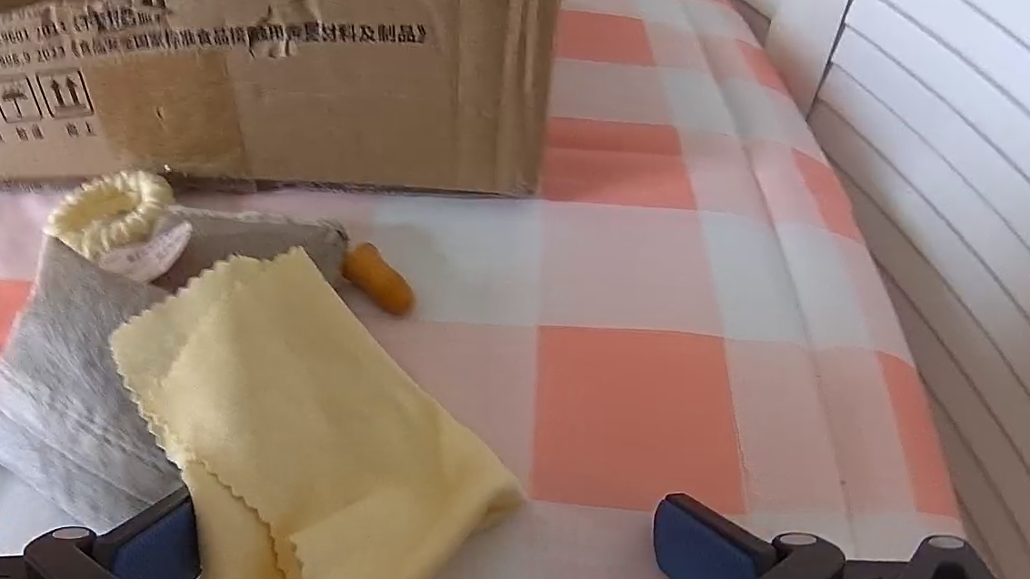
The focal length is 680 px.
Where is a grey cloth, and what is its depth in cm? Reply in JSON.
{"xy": [72, 379], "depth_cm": 15.2}
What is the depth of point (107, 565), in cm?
8.8
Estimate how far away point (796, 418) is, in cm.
16.8
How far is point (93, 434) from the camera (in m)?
0.150
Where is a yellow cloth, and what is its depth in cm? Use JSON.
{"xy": [317, 434], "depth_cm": 12.1}
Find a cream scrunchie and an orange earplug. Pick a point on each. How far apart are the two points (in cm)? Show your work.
Cream scrunchie: at (122, 211), depth ≈ 21.7 cm
Orange earplug: at (381, 279), depth ≈ 19.3 cm
Offset in the image plane ≈ 9.9 cm
Depth offset = 21.7 - 19.3 = 2.4 cm
Straight-line distance = √(offset in the image plane² + depth offset²) = √(9.9² + 2.4²) = 10.2 cm
